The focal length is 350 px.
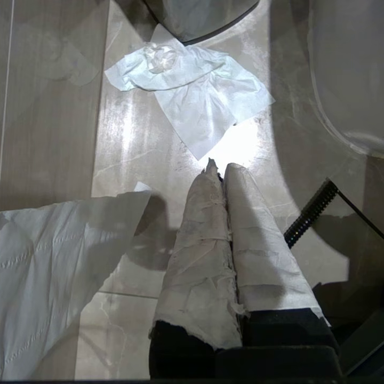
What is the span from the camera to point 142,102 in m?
0.583

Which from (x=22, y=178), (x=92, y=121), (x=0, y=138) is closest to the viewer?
(x=0, y=138)

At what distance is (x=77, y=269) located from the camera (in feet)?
0.827

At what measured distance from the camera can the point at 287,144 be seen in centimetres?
59.4

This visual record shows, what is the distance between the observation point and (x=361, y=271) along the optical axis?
1.986 ft

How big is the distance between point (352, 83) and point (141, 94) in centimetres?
32.7

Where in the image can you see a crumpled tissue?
[188, 90]

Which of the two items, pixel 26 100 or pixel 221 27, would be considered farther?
pixel 221 27

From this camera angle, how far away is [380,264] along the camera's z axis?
0.605m

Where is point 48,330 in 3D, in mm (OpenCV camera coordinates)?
(-91, 87, 214)

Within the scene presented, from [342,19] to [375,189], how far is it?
0.283 metres

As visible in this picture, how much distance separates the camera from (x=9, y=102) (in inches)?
12.36

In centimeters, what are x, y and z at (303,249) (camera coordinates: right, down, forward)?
(19.3, 10.1, 60.4)

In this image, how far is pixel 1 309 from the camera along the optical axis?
15.0 centimetres

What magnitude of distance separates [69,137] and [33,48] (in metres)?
0.141

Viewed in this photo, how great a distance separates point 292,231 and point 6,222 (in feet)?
1.727

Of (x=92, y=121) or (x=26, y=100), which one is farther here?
(x=92, y=121)

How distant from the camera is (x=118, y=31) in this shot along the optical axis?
1.888ft
